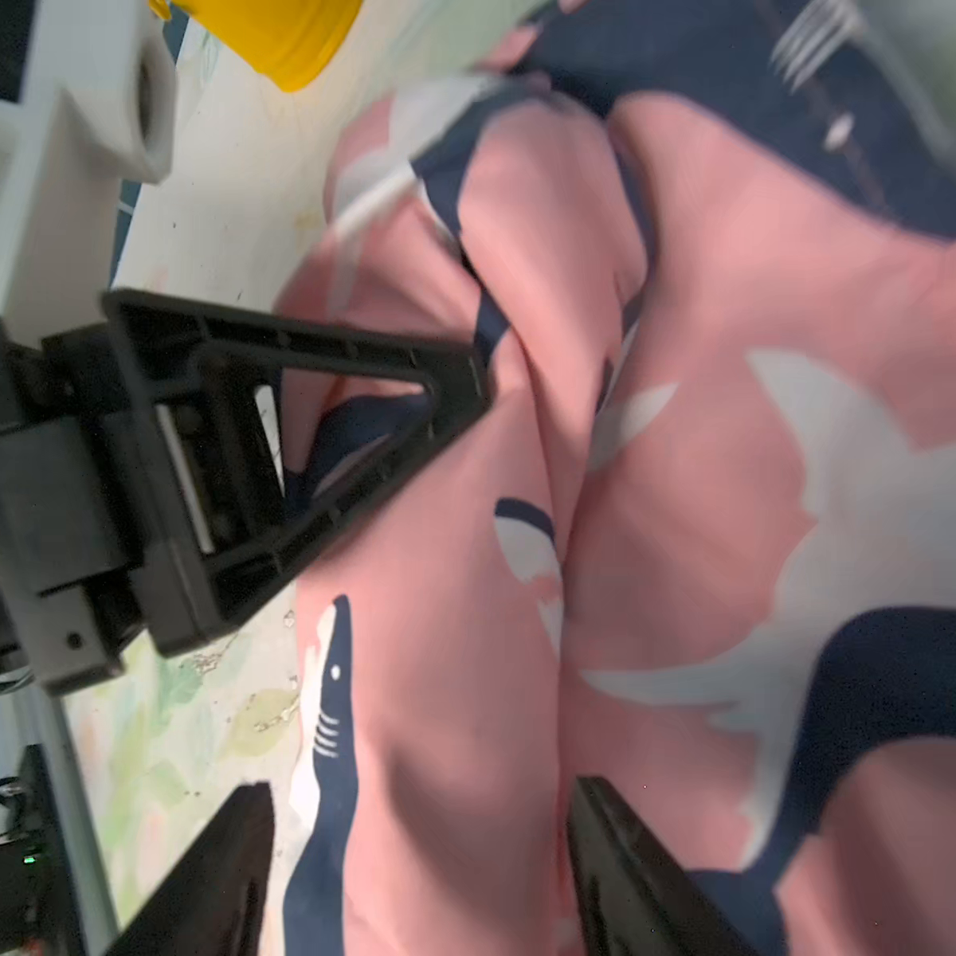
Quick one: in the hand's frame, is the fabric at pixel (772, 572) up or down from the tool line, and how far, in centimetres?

Up by 2.2 cm.

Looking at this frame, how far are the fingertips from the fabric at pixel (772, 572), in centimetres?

8.8 cm.

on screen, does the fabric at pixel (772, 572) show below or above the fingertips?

Above.

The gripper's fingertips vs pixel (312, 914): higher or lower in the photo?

Higher.

